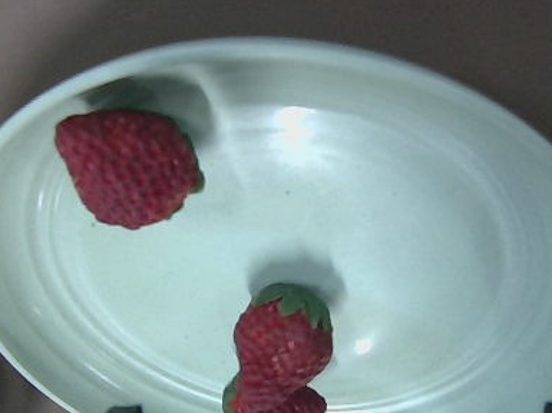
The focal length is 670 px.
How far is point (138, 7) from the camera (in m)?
0.160
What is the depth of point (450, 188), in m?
0.180
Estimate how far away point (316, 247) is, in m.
0.206
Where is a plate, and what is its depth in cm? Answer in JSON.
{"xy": [370, 182], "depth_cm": 18.4}
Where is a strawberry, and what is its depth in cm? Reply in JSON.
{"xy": [131, 161], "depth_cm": 15.8}
